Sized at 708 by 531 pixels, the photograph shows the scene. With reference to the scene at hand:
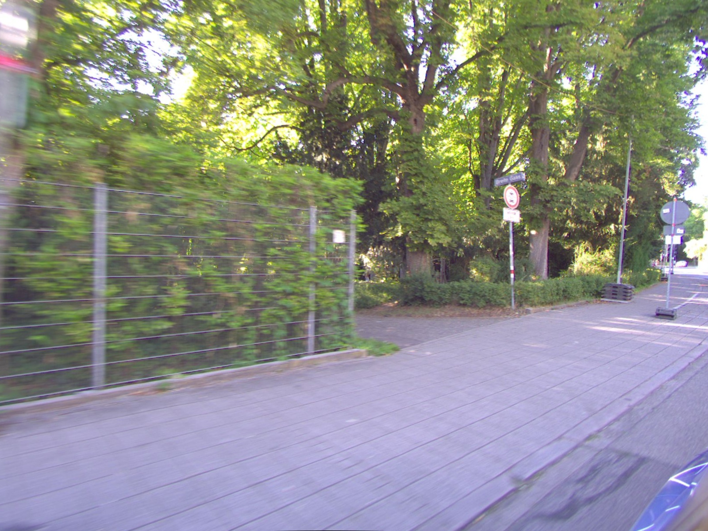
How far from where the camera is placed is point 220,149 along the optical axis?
4.91 m

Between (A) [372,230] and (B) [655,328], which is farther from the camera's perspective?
(A) [372,230]

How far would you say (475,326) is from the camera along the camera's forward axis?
887 centimetres

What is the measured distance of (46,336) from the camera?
3.76m

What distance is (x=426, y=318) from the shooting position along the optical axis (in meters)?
11.0

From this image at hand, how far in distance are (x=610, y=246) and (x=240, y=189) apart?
19053 mm

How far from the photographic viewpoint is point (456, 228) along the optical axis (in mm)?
15335

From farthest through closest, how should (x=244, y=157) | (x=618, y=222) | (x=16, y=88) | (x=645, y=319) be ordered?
(x=618, y=222) → (x=645, y=319) → (x=244, y=157) → (x=16, y=88)

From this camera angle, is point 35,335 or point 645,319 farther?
point 645,319

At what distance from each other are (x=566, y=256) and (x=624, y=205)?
529 cm

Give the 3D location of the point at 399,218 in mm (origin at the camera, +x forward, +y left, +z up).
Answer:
(14039, -1443, 1434)

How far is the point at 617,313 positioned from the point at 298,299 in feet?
29.9

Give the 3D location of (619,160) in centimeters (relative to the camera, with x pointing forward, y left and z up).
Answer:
(1787, -1043, 400)

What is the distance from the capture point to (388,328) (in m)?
9.25

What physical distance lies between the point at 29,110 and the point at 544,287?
12.2 metres

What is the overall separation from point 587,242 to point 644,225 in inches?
219

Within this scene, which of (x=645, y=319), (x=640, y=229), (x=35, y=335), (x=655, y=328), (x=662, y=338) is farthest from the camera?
(x=640, y=229)

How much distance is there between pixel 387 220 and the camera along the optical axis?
19.1 metres

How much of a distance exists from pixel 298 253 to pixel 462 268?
644 inches

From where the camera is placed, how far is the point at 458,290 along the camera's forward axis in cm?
1241

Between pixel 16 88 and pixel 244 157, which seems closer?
pixel 16 88

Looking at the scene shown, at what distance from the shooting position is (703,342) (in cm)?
846

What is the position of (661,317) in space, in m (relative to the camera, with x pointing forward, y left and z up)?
(10.97, -7.37, -1.21)
